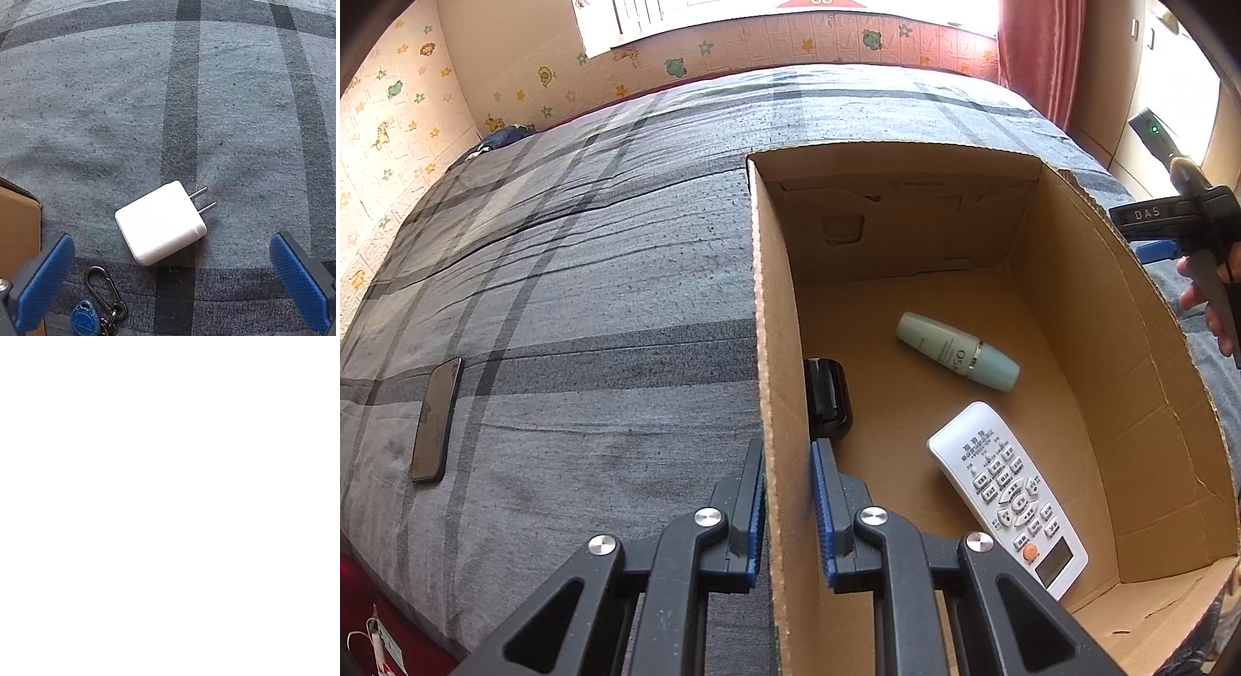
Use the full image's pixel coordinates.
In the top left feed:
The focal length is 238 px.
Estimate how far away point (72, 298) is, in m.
0.15
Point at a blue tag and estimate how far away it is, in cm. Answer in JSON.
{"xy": [95, 326], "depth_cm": 14.0}
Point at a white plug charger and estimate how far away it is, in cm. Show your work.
Pixel: (161, 224)
Endpoints: (153, 190), (183, 248)
Span in pixels = √((183 − 153)² + (248 − 190)²) = 65 px
Real span ≈ 4.3 cm
Depth = focal length × real span ÷ span in pixels = 238 × 4.3 ÷ 65 = 15.7 cm
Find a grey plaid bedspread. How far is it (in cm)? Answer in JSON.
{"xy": [216, 71], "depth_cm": 20.6}
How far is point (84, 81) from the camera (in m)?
0.21
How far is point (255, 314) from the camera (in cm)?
14.1
